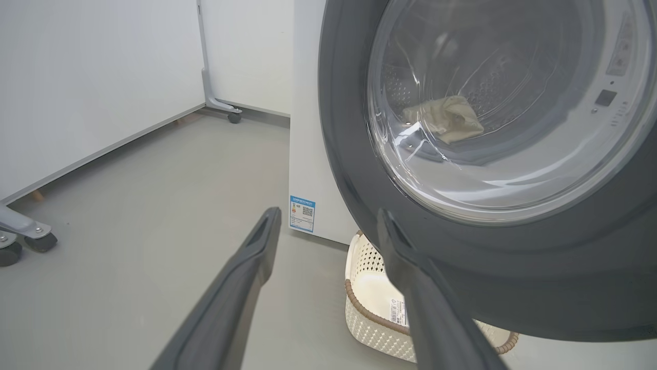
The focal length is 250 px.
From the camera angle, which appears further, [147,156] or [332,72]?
[147,156]

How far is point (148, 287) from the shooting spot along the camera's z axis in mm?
524

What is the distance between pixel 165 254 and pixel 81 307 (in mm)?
174

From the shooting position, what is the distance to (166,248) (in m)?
0.607

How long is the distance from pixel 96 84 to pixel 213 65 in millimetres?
501

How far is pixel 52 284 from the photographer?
1.658 feet

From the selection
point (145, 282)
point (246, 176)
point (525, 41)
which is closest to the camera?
point (525, 41)

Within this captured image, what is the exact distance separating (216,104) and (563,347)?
144.0cm

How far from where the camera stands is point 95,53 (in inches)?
27.52

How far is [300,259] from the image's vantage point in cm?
61.1

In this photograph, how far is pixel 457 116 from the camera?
45.9 centimetres

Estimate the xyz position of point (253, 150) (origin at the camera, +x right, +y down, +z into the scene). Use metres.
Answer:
(-0.300, -0.114, 1.025)

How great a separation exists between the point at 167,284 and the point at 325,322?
0.348 metres

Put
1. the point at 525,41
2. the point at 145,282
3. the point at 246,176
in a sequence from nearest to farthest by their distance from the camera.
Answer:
1. the point at 525,41
2. the point at 145,282
3. the point at 246,176

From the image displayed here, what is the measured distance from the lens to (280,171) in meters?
0.910

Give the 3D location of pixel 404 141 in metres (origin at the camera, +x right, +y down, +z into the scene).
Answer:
(0.141, -0.069, 0.461)

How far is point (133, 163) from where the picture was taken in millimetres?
889

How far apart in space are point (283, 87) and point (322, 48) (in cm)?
75.4

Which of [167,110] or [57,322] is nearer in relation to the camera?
[57,322]

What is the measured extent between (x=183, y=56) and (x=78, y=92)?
0.428 meters

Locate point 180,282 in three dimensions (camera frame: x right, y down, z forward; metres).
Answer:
(-0.319, 0.225, 0.540)

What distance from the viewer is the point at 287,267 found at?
23.27 inches
